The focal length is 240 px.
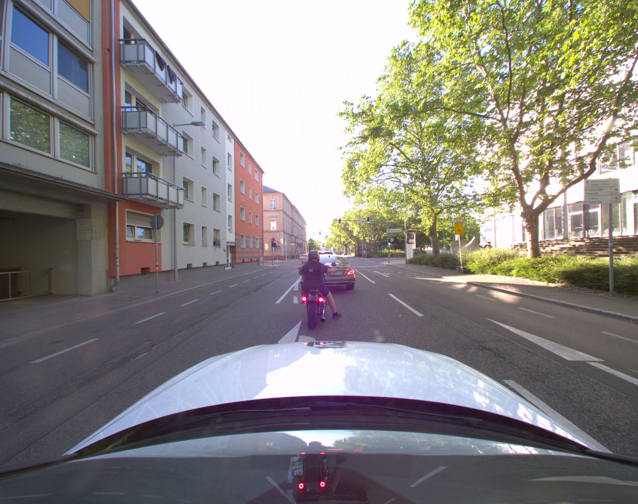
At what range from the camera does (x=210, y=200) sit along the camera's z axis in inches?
692

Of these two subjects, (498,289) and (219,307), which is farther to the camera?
(498,289)

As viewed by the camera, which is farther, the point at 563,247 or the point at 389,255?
the point at 389,255

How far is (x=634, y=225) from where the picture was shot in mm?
17011

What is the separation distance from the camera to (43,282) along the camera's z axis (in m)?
9.07

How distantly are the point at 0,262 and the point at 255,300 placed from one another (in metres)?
10.2

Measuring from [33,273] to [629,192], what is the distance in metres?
35.3

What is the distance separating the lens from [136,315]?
6.64 m

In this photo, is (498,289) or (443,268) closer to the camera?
(498,289)

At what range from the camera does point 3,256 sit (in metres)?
9.11

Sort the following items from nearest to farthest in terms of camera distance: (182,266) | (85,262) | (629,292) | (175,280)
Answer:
1. (629,292)
2. (85,262)
3. (175,280)
4. (182,266)

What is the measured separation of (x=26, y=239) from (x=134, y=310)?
6.46 metres

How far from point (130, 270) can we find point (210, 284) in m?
3.43

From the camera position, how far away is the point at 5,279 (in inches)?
335

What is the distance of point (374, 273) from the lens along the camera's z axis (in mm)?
16628

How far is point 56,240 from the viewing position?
356 inches

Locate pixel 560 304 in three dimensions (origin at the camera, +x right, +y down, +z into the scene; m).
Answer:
(6.85, 1.53, 6.89)

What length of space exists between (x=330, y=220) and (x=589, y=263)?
67.7 metres

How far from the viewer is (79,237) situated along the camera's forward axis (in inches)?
350

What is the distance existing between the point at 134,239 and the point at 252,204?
17.1 metres

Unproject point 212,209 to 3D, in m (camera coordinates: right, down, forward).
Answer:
(-8.31, -3.01, 17.79)

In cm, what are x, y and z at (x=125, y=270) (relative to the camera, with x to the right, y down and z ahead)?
(-835, 81, 1007)

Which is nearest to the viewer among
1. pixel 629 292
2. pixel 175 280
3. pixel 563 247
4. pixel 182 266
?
pixel 629 292
